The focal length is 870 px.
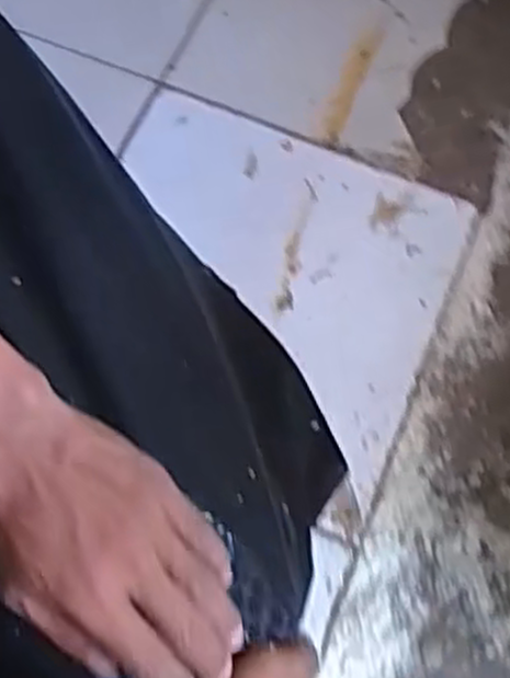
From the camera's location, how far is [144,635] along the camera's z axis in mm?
414

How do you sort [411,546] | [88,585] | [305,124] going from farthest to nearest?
[305,124] → [411,546] → [88,585]

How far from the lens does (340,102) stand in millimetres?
744

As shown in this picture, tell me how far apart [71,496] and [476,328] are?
1.318 feet

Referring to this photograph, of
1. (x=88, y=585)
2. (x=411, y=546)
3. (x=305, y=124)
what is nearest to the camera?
(x=88, y=585)

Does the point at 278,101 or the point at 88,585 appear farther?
the point at 278,101

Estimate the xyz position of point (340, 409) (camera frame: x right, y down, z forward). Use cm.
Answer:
(6.1, 5.0, 65.8)

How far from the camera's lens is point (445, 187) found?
0.736 m

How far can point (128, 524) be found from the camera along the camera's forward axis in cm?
41.3

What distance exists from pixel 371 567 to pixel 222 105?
392 mm

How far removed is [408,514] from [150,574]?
28.6 centimetres

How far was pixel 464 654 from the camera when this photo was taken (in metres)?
0.627

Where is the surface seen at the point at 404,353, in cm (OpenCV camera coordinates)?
(11.2, 0.9, 68.2)

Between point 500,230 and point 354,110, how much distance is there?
157mm

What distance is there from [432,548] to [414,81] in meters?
0.395

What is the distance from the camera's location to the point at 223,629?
44.6 centimetres

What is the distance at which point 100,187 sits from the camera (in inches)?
22.41

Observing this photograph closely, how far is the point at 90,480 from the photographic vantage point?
412 mm

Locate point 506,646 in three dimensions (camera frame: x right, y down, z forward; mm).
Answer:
(165, 203, 628)

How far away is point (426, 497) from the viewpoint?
2.169 ft

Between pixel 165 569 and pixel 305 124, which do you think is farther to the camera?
pixel 305 124

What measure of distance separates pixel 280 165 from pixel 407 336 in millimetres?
175
